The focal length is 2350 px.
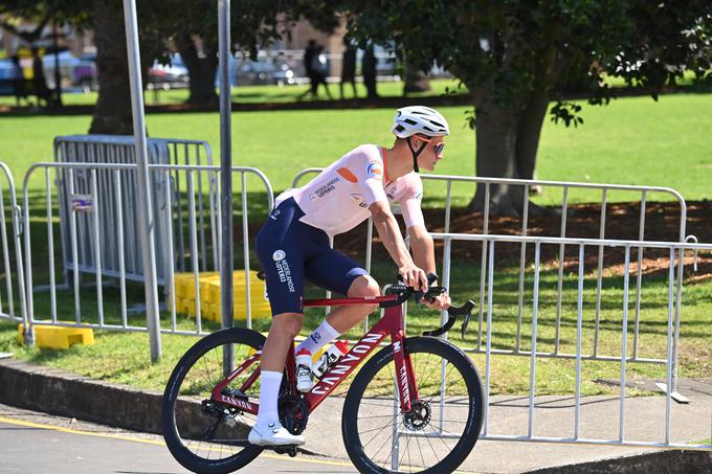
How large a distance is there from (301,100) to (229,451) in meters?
63.0

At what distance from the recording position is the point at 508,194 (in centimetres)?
2723

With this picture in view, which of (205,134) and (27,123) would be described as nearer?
(205,134)

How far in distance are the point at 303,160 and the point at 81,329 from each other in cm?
2492

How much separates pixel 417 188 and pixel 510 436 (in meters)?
1.48

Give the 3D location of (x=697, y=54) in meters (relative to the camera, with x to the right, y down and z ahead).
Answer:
(3.63, -1.93, 24.98)

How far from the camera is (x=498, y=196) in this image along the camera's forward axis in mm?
27147

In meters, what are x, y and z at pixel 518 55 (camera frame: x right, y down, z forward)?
(1.59, -1.77, 22.98)

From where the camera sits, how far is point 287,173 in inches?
1487

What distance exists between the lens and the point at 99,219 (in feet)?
68.7

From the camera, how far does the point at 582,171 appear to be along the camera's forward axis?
36899 mm

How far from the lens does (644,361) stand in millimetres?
14622

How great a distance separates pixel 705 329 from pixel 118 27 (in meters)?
14.2

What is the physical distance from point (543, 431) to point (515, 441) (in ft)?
1.99

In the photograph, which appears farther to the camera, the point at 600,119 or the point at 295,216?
the point at 600,119

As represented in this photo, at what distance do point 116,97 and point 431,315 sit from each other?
41.4 ft

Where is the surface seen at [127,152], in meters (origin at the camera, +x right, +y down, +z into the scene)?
(-2.00, -0.74, 20.59)

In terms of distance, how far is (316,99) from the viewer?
7419 centimetres

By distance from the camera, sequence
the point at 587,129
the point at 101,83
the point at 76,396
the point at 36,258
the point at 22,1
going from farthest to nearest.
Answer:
the point at 587,129 > the point at 22,1 > the point at 101,83 > the point at 36,258 > the point at 76,396

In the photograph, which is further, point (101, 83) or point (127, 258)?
point (101, 83)

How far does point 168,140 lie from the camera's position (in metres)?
20.3

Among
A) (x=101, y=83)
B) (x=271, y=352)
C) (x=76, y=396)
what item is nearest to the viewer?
(x=271, y=352)

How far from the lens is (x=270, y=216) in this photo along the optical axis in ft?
37.2
